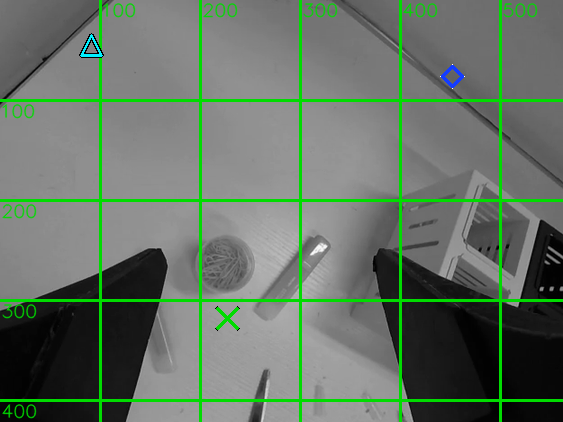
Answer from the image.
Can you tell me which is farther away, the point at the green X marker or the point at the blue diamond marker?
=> point at the blue diamond marker
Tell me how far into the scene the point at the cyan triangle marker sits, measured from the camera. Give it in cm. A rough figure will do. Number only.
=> 41
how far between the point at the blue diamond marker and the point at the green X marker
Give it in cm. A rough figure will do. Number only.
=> 52
